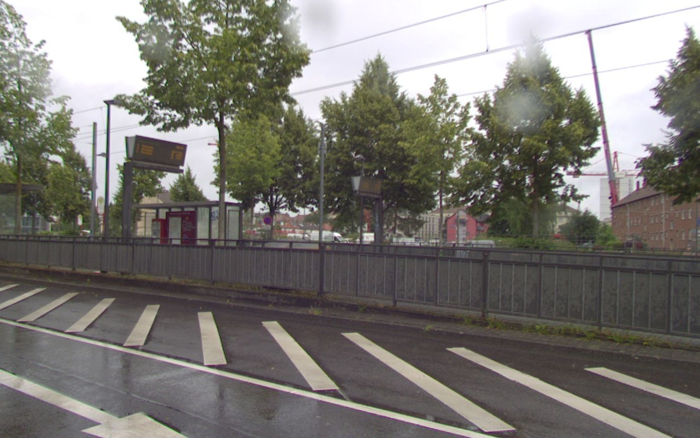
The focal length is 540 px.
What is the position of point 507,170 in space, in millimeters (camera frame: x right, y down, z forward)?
(8647, -2588, 31348)

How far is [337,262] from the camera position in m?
9.23

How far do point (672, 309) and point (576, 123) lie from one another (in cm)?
2370

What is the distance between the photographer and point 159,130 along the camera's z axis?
1241 cm

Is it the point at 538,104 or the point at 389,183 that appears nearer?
the point at 538,104

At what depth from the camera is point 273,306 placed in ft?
30.7

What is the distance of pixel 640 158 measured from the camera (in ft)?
93.1

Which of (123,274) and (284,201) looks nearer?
(123,274)

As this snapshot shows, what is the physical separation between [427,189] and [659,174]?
1131cm

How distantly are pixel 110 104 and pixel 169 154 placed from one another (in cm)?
202

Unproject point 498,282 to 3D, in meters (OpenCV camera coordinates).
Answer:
(2.01, 0.85, 7.71)

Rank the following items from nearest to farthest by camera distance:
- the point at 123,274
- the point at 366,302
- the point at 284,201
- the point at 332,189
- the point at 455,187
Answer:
the point at 366,302, the point at 123,274, the point at 455,187, the point at 332,189, the point at 284,201

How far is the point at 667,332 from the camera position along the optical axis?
6691mm

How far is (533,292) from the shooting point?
7511 millimetres

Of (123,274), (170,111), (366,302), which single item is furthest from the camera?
(123,274)

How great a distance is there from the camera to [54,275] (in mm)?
14300

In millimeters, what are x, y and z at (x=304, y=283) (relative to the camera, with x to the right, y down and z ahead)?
(-832, 1124, 9604)

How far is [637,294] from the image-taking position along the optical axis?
6.84 metres

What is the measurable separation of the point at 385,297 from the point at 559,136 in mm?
23756

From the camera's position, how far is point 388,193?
112ft

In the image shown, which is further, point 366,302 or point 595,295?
point 366,302

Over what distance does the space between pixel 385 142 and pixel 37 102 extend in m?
20.2

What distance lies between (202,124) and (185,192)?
1465 inches
